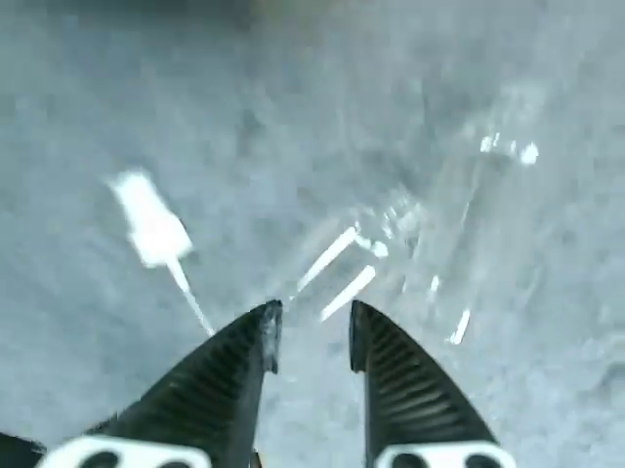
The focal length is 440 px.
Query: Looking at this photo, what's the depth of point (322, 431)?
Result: 10 in
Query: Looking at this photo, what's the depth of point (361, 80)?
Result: 8 in
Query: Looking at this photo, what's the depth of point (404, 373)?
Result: 4 in
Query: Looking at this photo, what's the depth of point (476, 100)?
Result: 8 in
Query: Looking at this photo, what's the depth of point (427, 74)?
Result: 8 in
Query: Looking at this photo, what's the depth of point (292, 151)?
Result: 8 in
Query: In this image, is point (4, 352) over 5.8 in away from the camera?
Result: yes
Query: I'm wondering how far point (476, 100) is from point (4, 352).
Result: 10 in
